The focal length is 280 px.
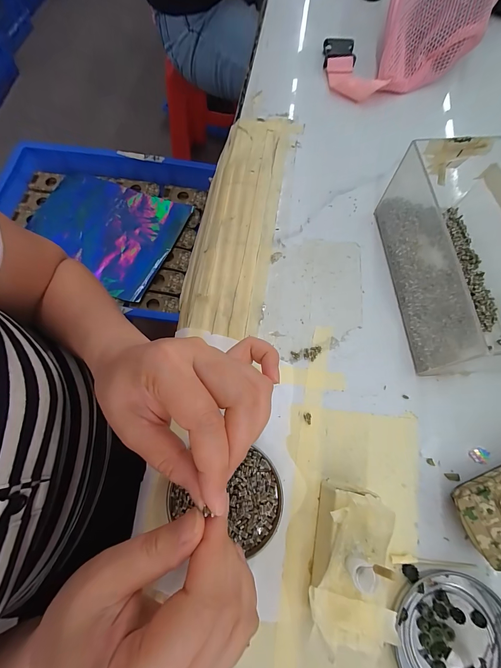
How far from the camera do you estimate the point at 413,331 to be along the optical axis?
0.814ft

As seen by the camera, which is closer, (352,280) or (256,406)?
(256,406)

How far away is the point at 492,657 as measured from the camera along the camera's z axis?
0.176 metres

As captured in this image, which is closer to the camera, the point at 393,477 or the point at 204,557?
the point at 204,557

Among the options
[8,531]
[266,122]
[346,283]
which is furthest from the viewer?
[266,122]

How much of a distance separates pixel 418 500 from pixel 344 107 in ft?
1.389

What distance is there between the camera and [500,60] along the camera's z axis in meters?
0.393

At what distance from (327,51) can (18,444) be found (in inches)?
21.29

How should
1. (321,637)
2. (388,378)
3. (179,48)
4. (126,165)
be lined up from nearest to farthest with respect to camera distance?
(321,637), (388,378), (126,165), (179,48)

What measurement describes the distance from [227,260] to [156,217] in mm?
457

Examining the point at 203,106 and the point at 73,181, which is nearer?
the point at 73,181

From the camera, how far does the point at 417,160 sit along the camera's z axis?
10.03 inches

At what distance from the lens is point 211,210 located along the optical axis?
29.2cm

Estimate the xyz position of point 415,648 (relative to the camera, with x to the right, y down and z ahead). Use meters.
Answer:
(0.105, 0.202, 0.175)

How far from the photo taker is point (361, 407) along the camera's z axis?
0.756 ft

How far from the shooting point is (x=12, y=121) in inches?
56.22

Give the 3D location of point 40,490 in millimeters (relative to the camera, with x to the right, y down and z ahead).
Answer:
(-156, 117, 197)

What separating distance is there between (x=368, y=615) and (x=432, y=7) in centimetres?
59.2

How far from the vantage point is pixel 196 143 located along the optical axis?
4.743 ft

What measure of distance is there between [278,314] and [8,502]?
0.236m

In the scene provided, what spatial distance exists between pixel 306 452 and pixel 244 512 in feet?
0.205

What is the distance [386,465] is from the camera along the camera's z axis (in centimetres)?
21.4

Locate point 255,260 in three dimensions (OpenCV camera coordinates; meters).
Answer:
(0.004, -0.068, 0.271)
